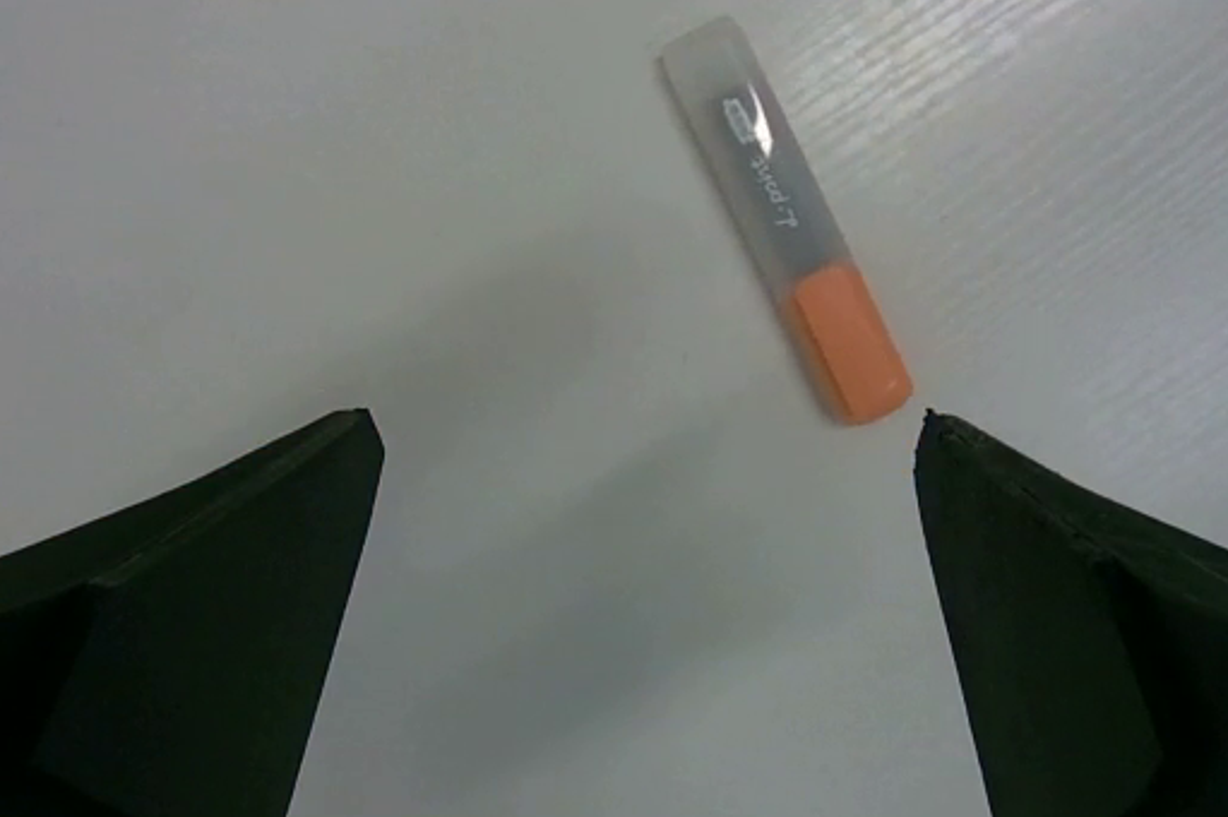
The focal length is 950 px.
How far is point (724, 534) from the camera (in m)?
0.277
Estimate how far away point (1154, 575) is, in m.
0.080
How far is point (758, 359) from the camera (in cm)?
27.0
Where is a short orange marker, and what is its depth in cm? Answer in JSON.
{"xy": [736, 121], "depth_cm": 26.0}
